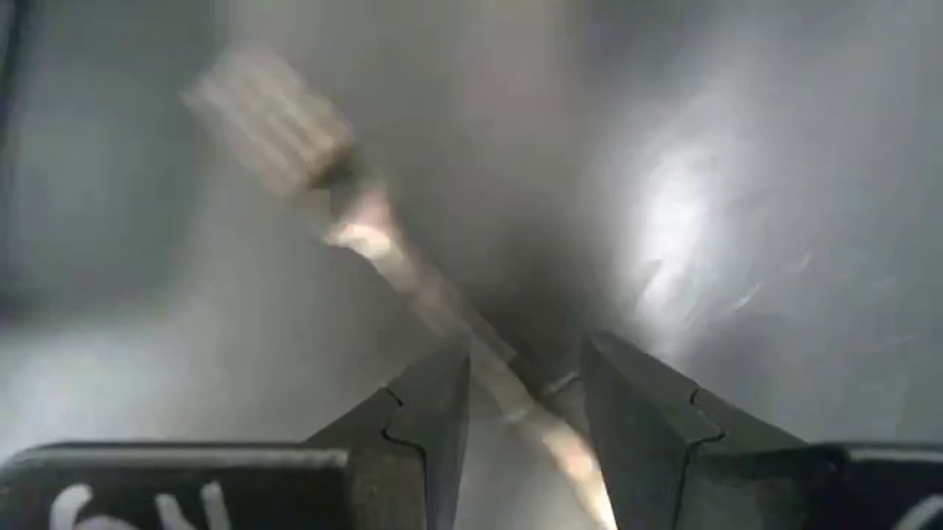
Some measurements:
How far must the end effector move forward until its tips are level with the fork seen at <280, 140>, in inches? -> 2.1 inches
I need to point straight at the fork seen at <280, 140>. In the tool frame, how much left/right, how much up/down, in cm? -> 7.1 centimetres left; 4.1 centimetres up
